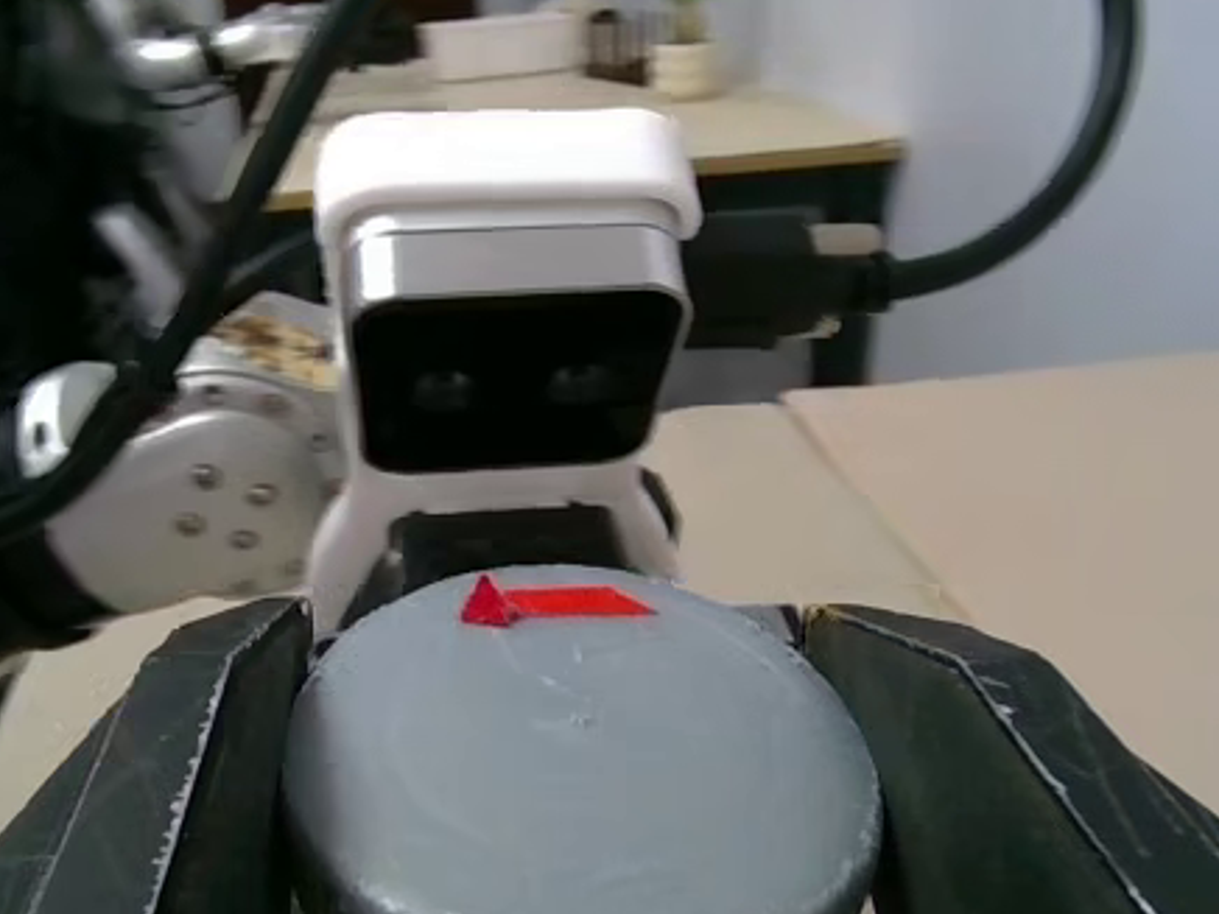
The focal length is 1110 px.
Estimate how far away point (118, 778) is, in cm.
6.7
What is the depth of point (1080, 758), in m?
0.066
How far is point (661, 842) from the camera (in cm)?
7.9
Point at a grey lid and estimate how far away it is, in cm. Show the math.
Location: (588, 834)
Endpoints: (292, 817), (879, 817)
Apparent size = 879 − 292 = 587 px
Actual size ≈ 4.3 cm
Distance = focal length × actual size / apparent size = 1110 × 4.3 / 587 = 8.1 cm
